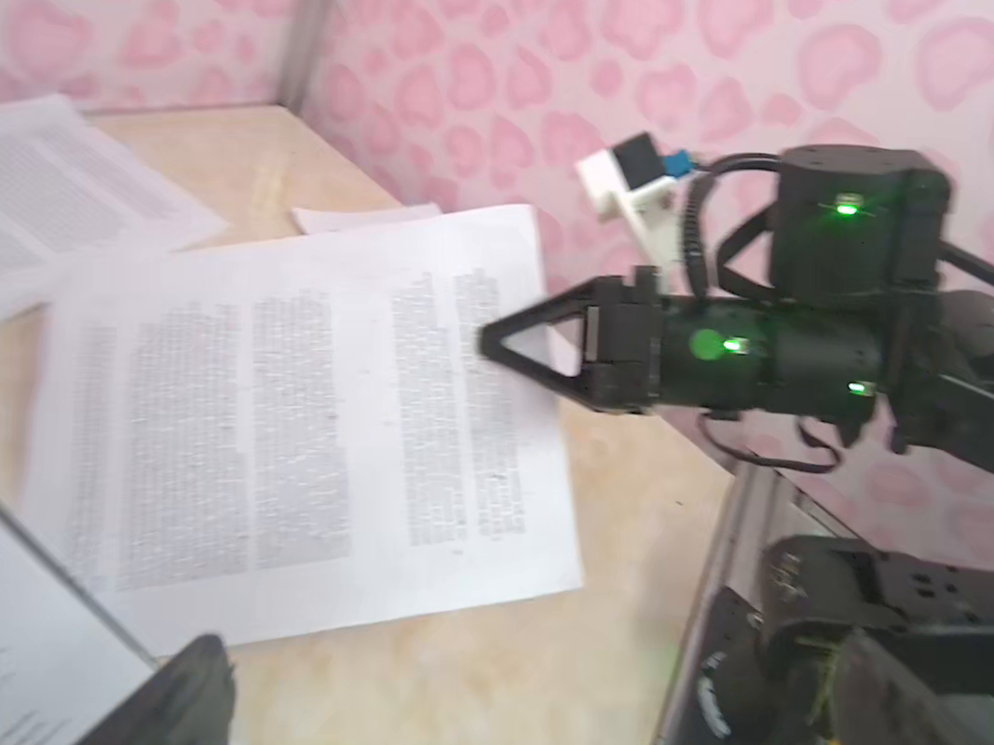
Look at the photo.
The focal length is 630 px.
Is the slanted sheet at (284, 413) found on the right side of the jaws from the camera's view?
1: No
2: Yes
1
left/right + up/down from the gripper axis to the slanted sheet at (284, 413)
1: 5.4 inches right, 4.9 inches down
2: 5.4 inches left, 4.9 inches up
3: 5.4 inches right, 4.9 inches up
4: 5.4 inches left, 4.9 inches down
4
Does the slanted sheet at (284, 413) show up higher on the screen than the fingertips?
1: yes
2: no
1
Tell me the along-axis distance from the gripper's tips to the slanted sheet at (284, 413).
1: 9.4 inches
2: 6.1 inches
1
